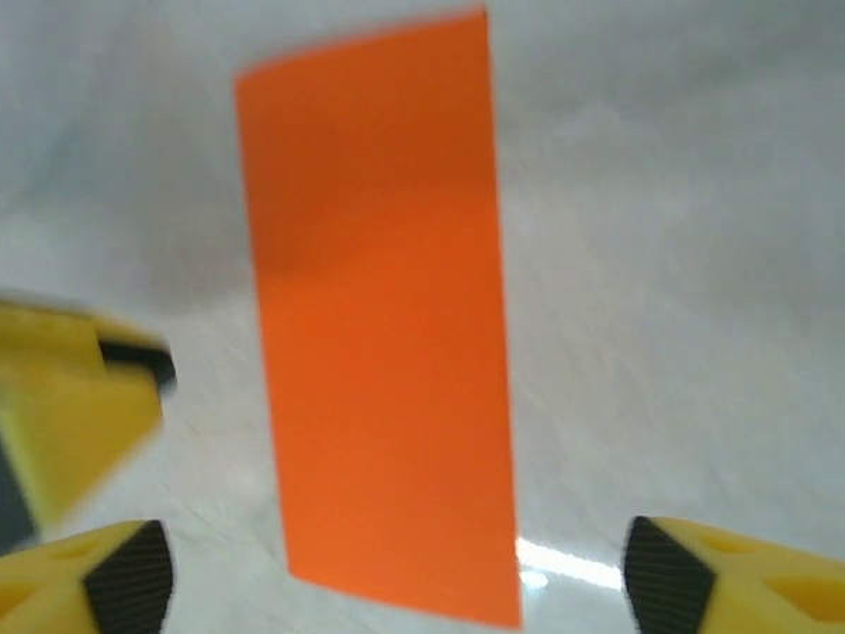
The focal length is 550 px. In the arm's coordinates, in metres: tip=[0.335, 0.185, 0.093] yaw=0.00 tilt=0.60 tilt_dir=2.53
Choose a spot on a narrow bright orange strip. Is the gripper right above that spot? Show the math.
Narrow bright orange strip: pixel (381, 324)
Going straight down, the gripper lands at: (533, 424)
Gap right in the picture ≈ -0.052 m
Gap up in the picture ≈ 0.028 m
Picture right, in the arm's axes = (cos(yaw), sin(yaw)) = (cos(0.00), sin(0.00)) = (1.000, 0.000)
Picture up, in the arm's axes = (-sin(yaw), cos(yaw)) = (0.000, 1.000)
Move = gap right × picture right + gap up × picture up = -0.052 × (1.000, 0.000) + 0.028 × (0.000, 1.000) = (-0.052, 0.028) m
Goal = tip + move = (0.335, 0.185) + (-0.052, 0.028) = (0.283, 0.213) m
Distance to move = √((-0.052)² + 0.028²) = 0.059 m
Lined up (within 0.02 m)? 0.059 ≥ 0.02, so no
